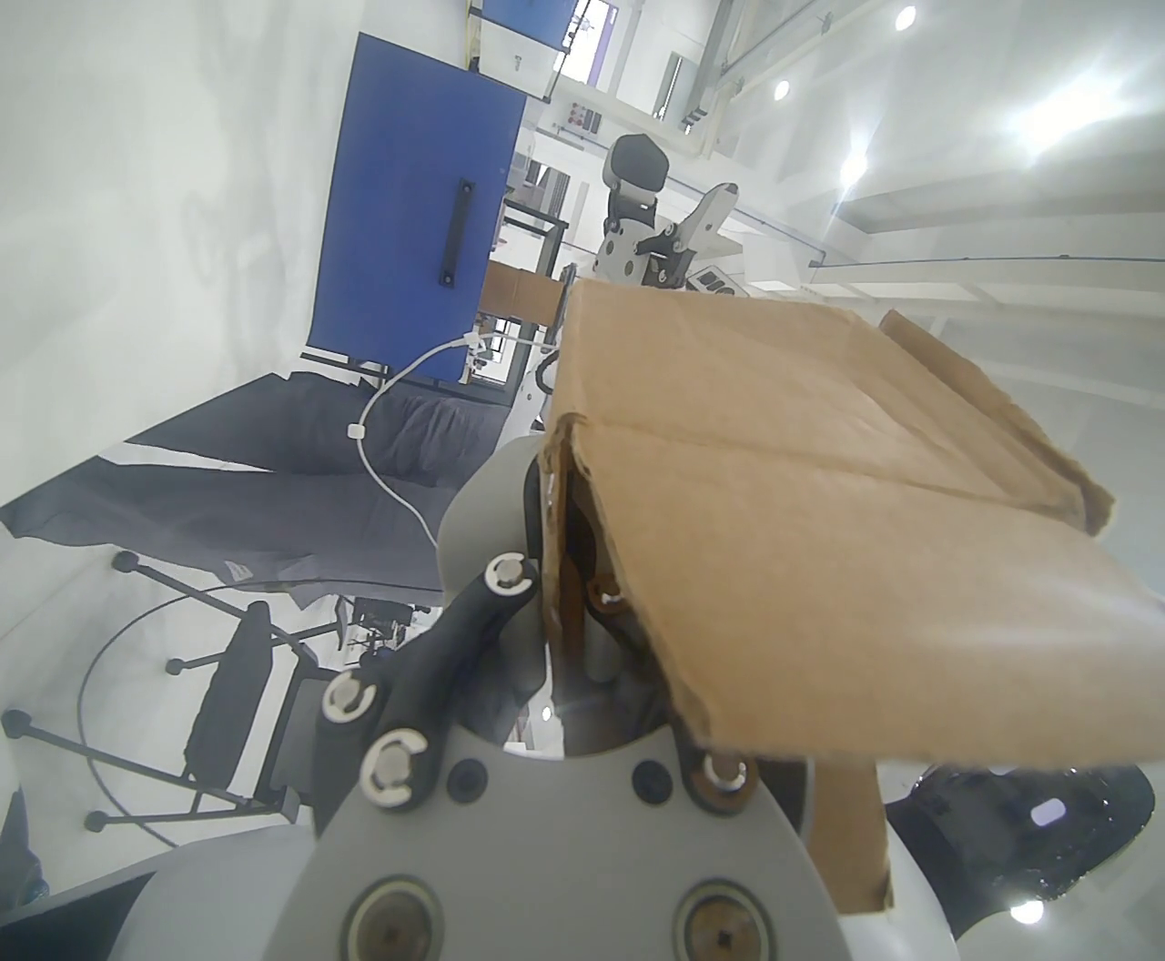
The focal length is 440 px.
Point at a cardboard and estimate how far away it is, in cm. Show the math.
Location: (511, 291)
Endpoints: (514, 318), (527, 271)
Apparent size = √((527 - 514)² + (318 - 271)²) = 49 px
Real size ≈ 8.1 cm
Distance from the camera = focal length · real size / apparent size = 440 · 8.1 / 49 = 72.7 cm
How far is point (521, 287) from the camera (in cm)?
75.7
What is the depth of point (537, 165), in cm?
580.8
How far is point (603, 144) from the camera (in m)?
5.354
